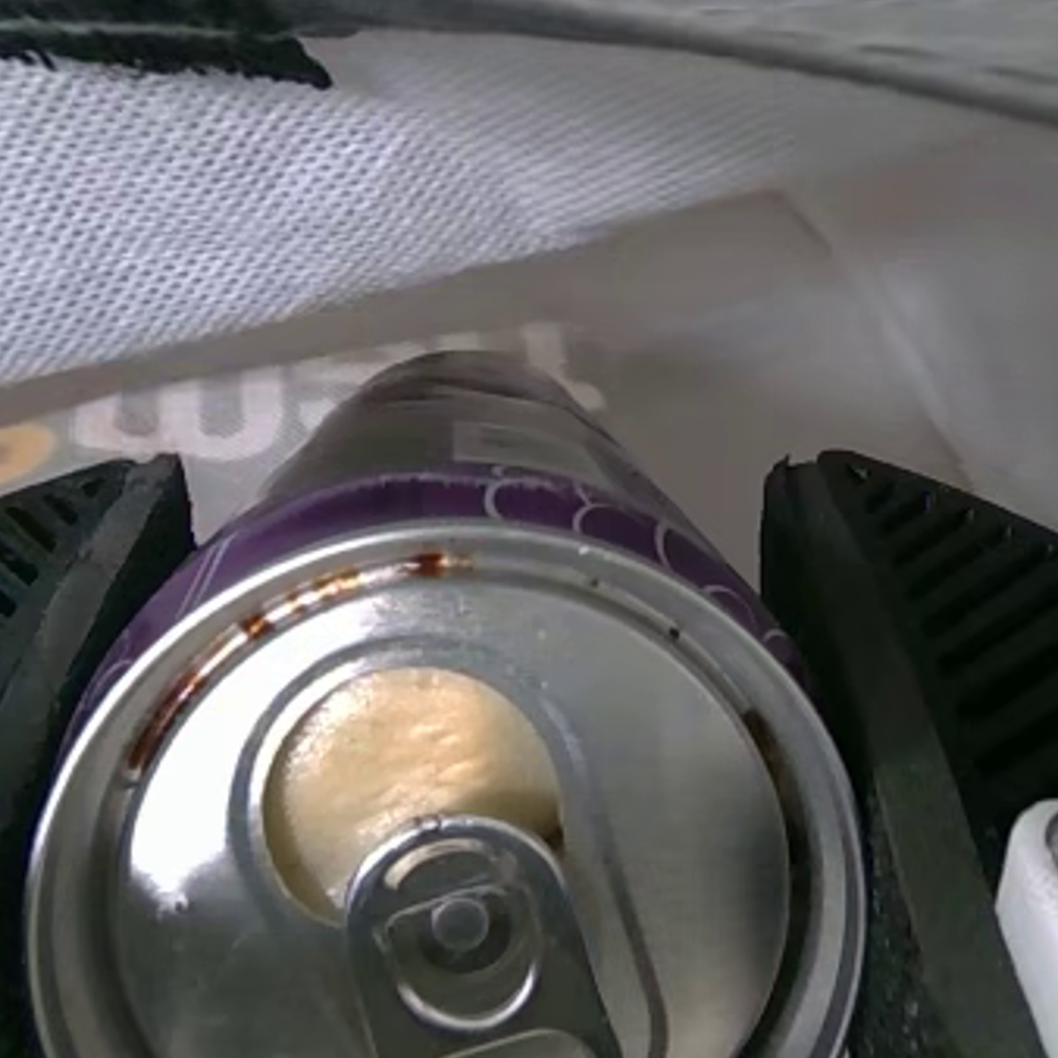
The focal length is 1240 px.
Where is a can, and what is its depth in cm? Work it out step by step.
Position in the image: (442, 852)
Opposite edges: (64, 759), (837, 759)
Apparent size = 837 - 64 = 773 px
Actual size ≈ 5.0 cm
Depth = focal length * actual size / apparent size = 1240 * 5.0 / 773 = 8.0 cm
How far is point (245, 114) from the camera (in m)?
0.10
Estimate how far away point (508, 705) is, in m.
0.08
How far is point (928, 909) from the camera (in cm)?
6.8
